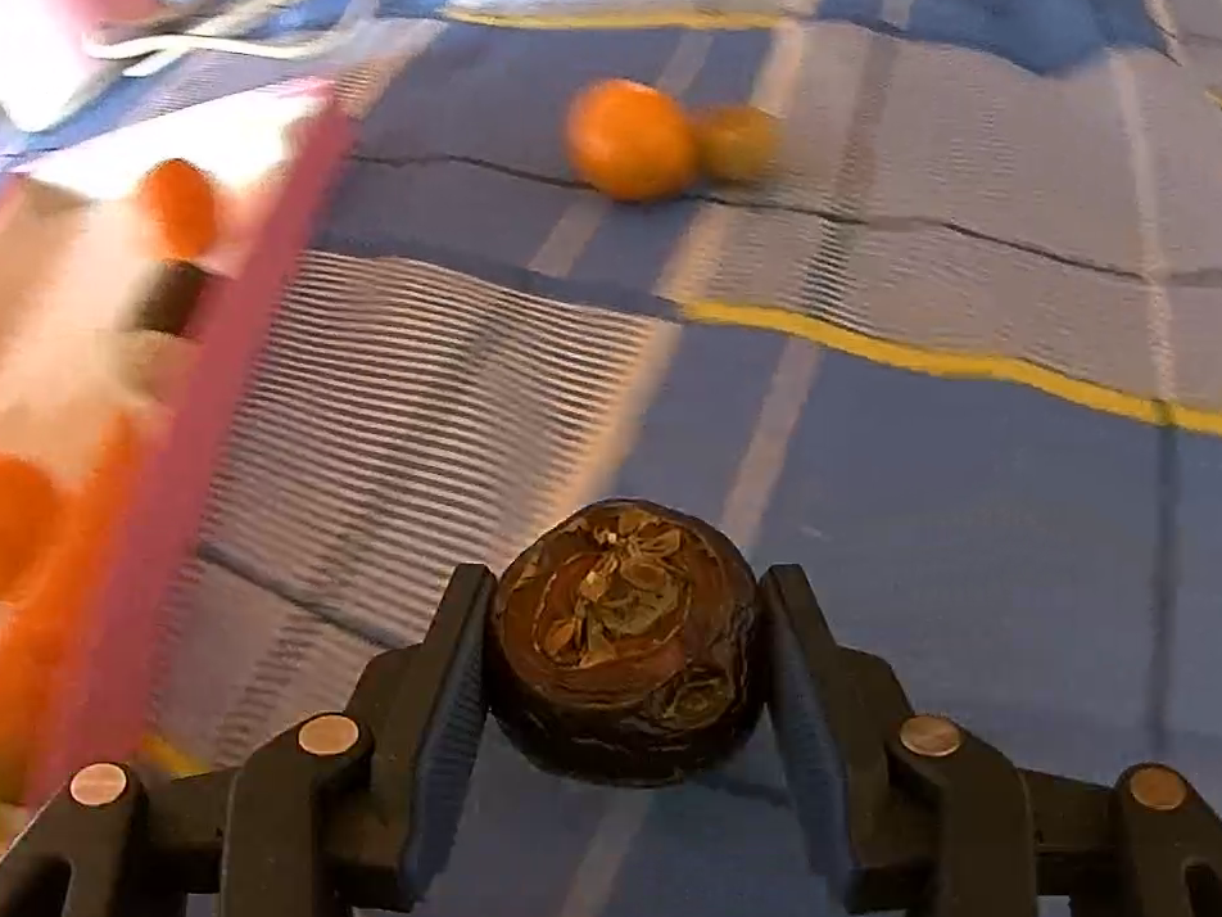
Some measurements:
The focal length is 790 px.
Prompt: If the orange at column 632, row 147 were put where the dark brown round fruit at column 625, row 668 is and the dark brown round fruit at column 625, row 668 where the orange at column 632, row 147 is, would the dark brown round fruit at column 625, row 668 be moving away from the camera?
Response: yes

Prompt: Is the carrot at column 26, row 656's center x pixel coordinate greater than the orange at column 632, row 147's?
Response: no

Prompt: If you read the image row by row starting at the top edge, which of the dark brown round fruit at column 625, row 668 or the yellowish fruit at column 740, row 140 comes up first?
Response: the yellowish fruit

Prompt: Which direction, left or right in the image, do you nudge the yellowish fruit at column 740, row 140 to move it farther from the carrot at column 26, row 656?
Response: right

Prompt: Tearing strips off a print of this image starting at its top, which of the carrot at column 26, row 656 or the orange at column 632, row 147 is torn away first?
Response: the orange

